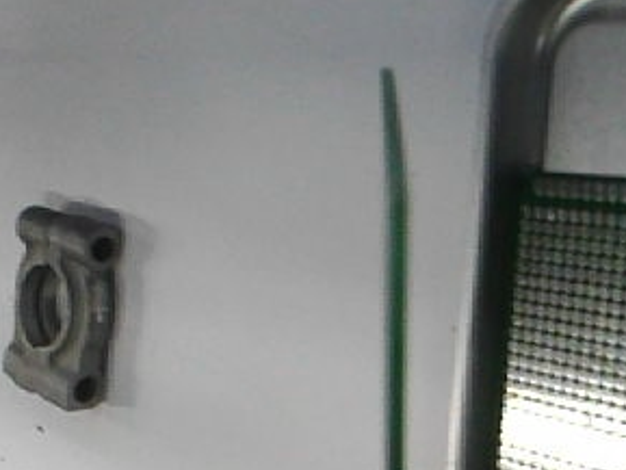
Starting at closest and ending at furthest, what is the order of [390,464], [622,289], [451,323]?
[390,464], [622,289], [451,323]

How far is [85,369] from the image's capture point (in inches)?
11.69

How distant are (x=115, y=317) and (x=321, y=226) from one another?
87mm

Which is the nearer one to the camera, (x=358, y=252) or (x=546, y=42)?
(x=546, y=42)

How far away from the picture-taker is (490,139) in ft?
0.626

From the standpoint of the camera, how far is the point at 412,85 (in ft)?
0.713

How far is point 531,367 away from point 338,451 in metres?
0.059

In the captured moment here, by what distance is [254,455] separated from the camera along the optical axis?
0.255m

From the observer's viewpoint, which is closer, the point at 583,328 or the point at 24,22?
the point at 583,328

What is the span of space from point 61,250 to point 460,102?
0.442 feet

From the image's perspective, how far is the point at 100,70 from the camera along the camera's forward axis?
0.302m

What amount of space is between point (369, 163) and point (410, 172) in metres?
0.012

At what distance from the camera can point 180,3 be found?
275 mm

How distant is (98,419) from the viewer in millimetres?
307

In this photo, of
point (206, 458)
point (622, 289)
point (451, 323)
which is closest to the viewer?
point (622, 289)

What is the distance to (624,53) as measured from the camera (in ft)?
0.585

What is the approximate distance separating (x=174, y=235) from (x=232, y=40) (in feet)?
0.174

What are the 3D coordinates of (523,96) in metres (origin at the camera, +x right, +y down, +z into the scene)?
(0.038, -0.025, 0.191)

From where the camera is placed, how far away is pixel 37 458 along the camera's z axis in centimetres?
33.2

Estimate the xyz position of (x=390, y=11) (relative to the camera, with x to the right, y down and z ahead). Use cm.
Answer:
(1.6, -4.6, 22.2)

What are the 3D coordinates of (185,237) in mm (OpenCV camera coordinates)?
(-33, 1, 275)

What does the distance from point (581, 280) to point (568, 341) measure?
1.1 cm

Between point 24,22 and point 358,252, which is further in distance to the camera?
point 24,22
